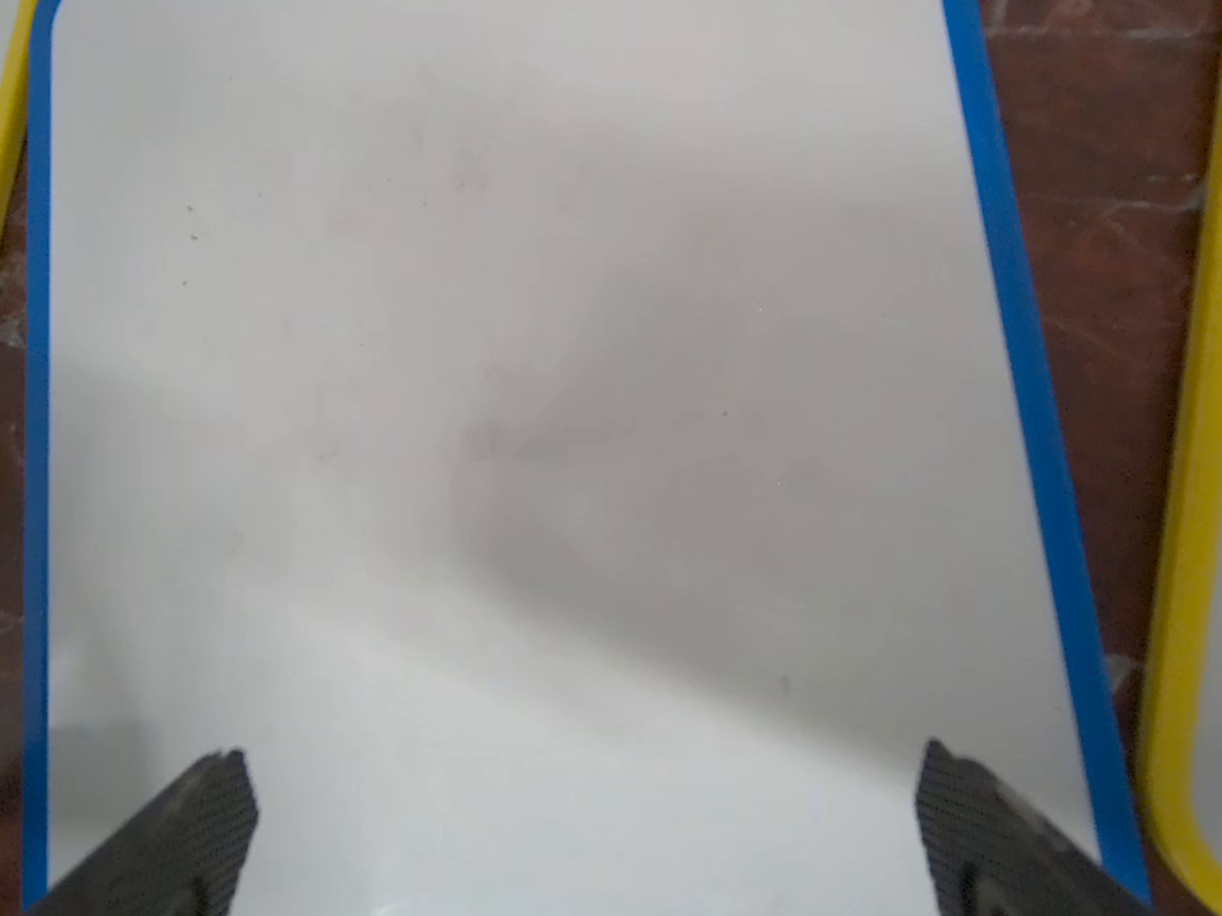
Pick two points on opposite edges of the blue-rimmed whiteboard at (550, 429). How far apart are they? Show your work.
Physical size: about 21.5 cm
Edge pixels: (31, 527), (1039, 337)
Size in pixels = sqrt((1039 - 31)^2 + (527 - 337)^2) = 1026 px
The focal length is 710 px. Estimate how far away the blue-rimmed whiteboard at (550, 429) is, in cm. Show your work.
Distance from the camera = focal length * physical size / size in pixels = 710 * 21.5 / 1026 = 14.9 cm
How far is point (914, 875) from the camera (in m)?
0.121
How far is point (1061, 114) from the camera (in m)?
0.132
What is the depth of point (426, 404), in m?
0.150
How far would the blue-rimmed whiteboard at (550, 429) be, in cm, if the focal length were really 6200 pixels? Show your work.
Distance from the camera = focal length * physical size / size in pixels = 6200 * 21.5 / 1026 = 129.9 cm
